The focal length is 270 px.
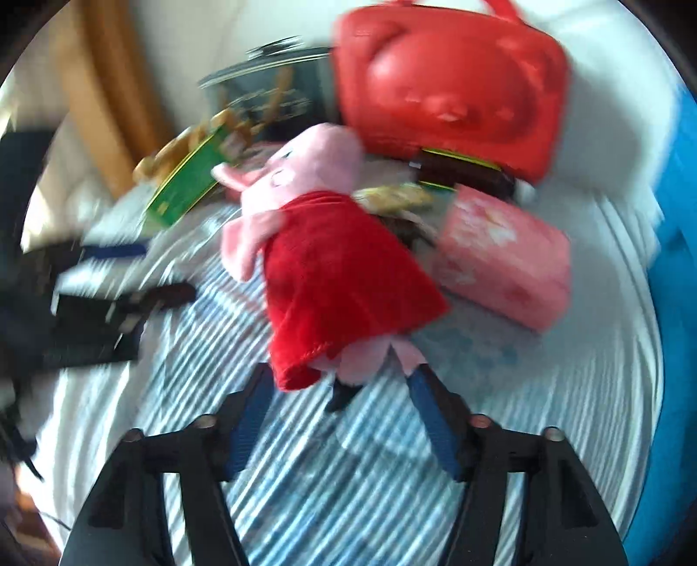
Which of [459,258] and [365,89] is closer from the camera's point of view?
[459,258]

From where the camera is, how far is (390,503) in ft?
0.466

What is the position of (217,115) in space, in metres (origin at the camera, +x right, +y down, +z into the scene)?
(-0.189, -0.272, 0.302)

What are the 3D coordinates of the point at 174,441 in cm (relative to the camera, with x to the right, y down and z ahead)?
(-5.3, 4.5, 6.3)

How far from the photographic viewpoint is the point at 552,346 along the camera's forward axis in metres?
0.187

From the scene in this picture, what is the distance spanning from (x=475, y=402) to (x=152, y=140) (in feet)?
2.776

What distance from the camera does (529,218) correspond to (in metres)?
0.197

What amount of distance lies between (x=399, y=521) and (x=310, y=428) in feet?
0.318

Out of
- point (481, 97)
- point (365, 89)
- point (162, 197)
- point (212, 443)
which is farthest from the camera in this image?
point (162, 197)

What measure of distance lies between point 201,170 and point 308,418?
313mm

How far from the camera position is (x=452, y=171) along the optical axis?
0.878 feet

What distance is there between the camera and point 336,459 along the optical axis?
0.165m

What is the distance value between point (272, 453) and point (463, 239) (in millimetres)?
219

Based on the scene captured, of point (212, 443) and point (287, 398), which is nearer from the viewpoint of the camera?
point (212, 443)

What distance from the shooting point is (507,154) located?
0.244 m

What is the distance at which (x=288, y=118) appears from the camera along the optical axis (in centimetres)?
35.8

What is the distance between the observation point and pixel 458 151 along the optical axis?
0.269 metres
